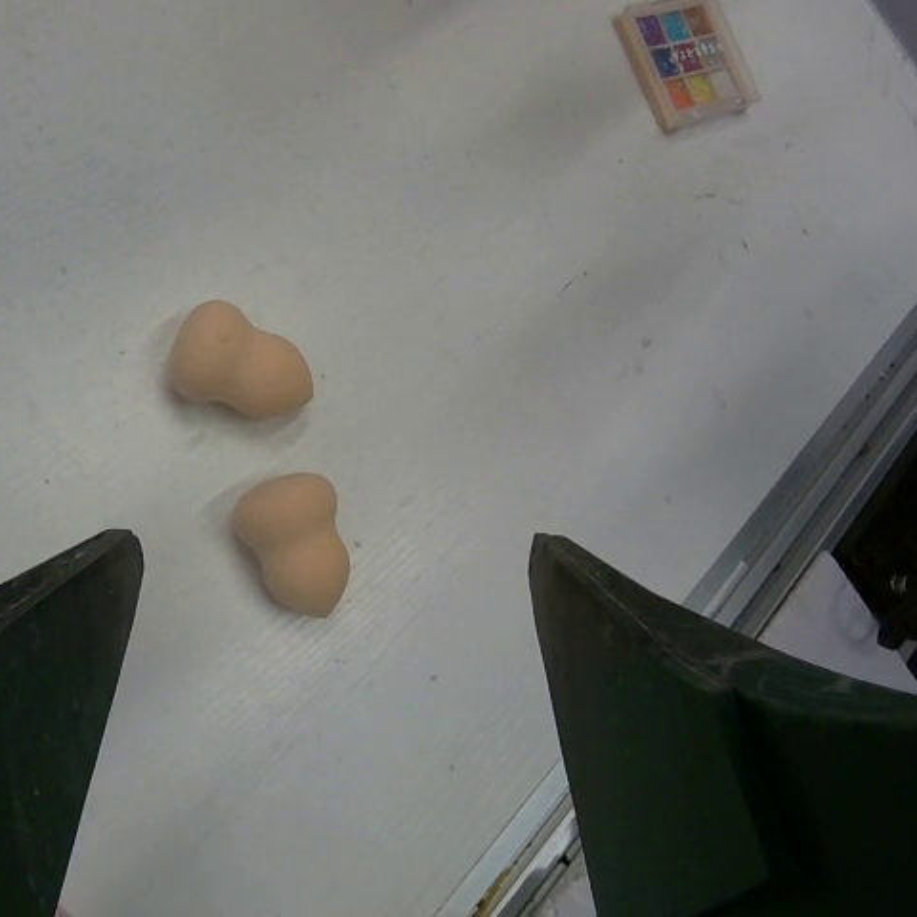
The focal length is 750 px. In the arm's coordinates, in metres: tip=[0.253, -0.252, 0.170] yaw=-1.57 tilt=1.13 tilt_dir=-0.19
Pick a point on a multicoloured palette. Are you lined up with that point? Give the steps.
Multicoloured palette: at (688, 35)
Going straight down, the gripper lands at: (199, 587)
Gap right in the picture ≈ 0.260 m
Gap up in the picture ≈ 0.318 m
Picture right, in the arm's axes = (cos(yaw), sin(yaw)) = (cos(-1.57), sin(-1.57)) = (0.001, -1.000)
Picture up, in the arm's axes = (-sin(yaw), cos(yaw)) = (1.000, 0.001)
Move = gap right * picture right + gap up * picture up = 0.260 * (0.001, -1.000) + 0.318 * (1.000, 0.001) = (0.318, -0.260) m
New position = tip + move = (0.253, -0.252) + (0.318, -0.260) = (0.571, -0.512) m
Distance to move = sqrt(0.318^2 + (-0.260)^2) = 0.411 m
Lined up (within 0.02 m)? 0.411 >= 0.02, so no
